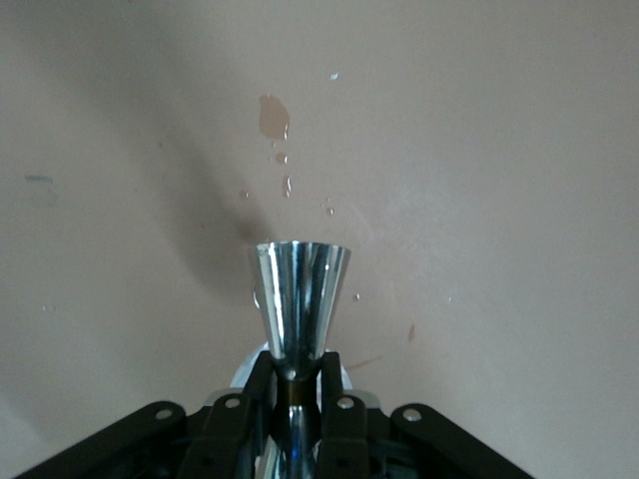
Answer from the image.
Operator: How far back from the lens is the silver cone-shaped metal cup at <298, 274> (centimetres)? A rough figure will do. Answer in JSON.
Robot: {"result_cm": 14}
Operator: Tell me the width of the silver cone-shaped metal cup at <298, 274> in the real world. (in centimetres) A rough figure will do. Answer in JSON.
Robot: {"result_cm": 3}
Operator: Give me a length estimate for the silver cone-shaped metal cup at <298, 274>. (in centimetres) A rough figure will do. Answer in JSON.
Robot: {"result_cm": 5}
